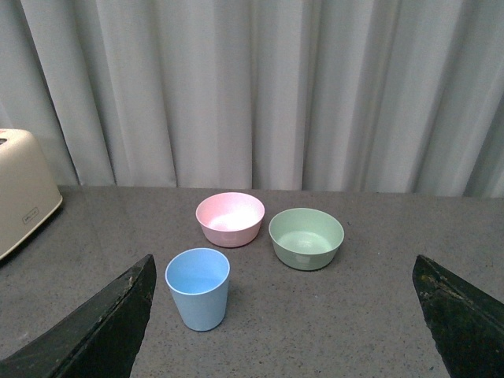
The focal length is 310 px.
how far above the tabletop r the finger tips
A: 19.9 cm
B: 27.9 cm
B
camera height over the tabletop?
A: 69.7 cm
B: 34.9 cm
B
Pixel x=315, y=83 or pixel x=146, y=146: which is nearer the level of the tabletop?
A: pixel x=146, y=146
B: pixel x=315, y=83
A
